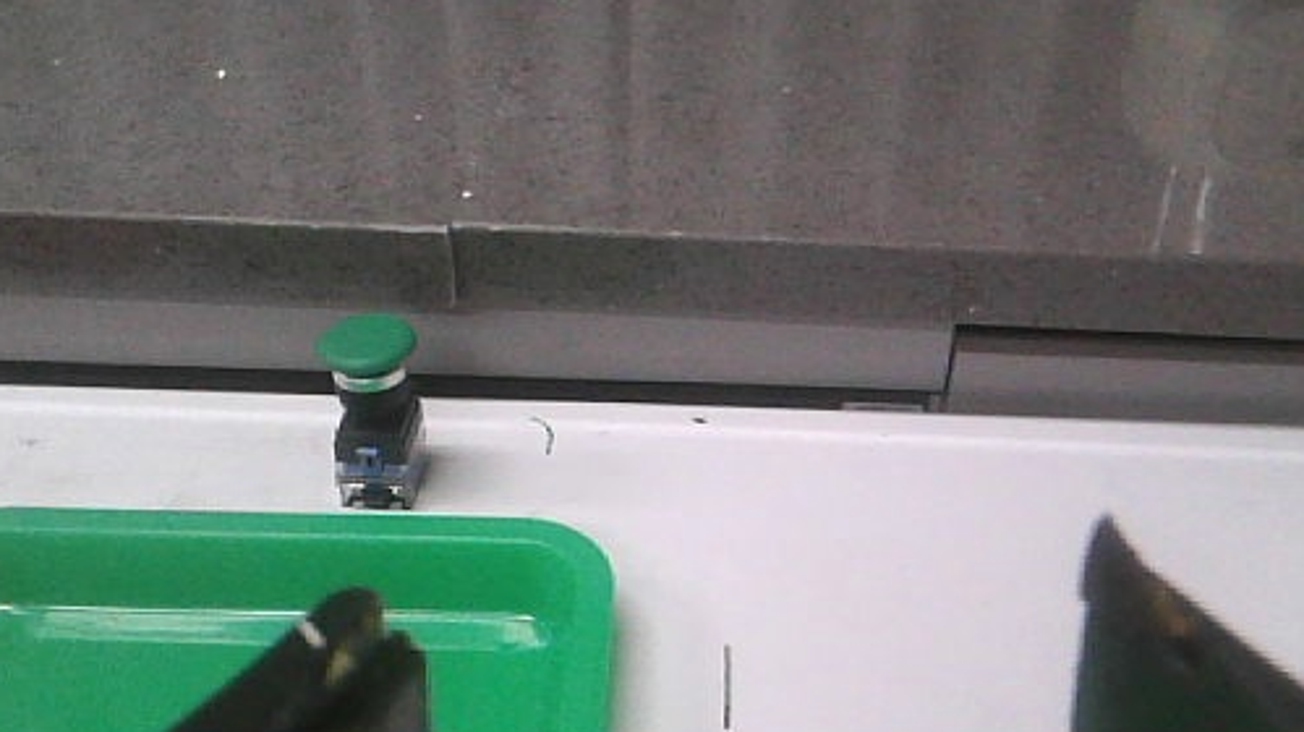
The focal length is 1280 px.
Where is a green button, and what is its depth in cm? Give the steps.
Pixel: (367, 343)
Endpoints: (317, 346), (414, 346)
Apparent span = 414 - 317 = 97 px
Real span ≈ 3.7 cm
Distance = focal length × real span / apparent span = 1280 × 3.7 / 97 = 48.8 cm
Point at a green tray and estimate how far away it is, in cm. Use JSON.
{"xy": [53, 636], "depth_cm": 47.0}
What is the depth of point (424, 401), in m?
0.60
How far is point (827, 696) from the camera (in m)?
0.47
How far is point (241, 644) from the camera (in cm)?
47.3
